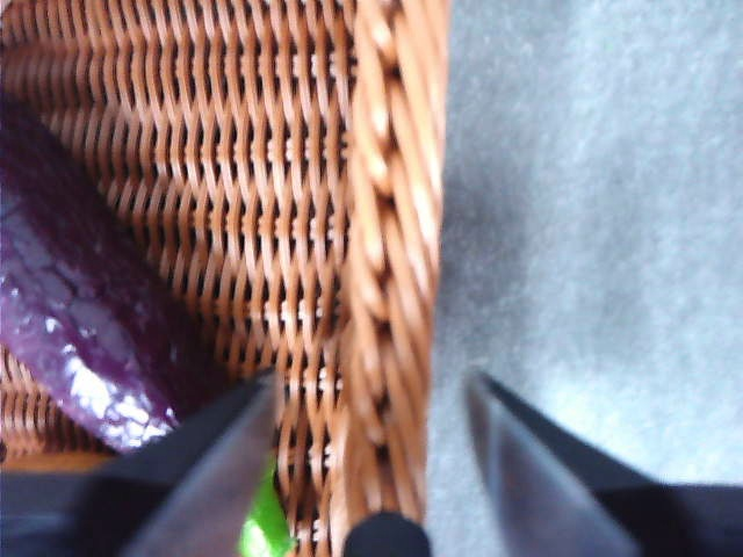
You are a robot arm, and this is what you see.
The Euclidean distance from the gripper fingertips to the brown wicker basket seen at (259, 136) is 7.4 centimetres.
The off-center distance of the dark purple eggplant seen at (99, 331) from the gripper centerline is 6.5 centimetres left.
